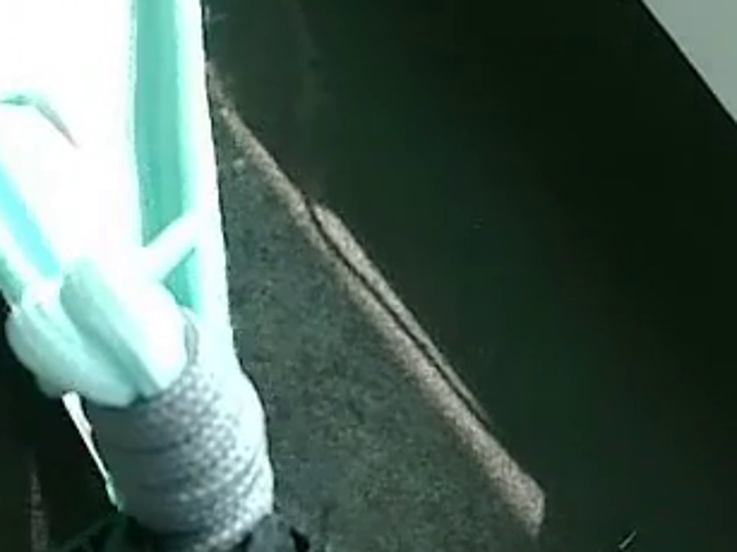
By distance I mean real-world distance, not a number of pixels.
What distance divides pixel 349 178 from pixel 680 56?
15.8 cm

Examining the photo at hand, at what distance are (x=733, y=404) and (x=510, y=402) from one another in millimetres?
92

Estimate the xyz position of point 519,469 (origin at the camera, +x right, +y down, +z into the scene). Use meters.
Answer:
(0.051, 0.065, 0.366)

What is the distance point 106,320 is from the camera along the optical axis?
11.0cm

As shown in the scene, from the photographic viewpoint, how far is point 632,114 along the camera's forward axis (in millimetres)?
434

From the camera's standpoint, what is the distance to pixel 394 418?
354 millimetres

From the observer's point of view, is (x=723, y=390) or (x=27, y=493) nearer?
(x=27, y=493)

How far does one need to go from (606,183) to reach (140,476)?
12.88 inches

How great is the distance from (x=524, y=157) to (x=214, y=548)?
30.5 cm

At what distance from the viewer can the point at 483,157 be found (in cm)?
40.2

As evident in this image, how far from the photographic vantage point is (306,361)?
0.35 m

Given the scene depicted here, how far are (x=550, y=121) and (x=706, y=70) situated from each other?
65 millimetres

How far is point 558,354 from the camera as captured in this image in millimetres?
387

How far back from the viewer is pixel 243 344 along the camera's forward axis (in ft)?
1.12

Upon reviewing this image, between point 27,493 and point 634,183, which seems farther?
point 634,183

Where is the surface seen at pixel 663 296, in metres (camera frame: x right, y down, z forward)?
(0.109, 0.008, 0.412)

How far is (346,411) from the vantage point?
1.145 ft

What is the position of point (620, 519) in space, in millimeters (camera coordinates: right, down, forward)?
(86, 84, 374)

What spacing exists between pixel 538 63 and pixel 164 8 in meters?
0.30

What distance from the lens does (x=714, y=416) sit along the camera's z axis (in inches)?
15.87
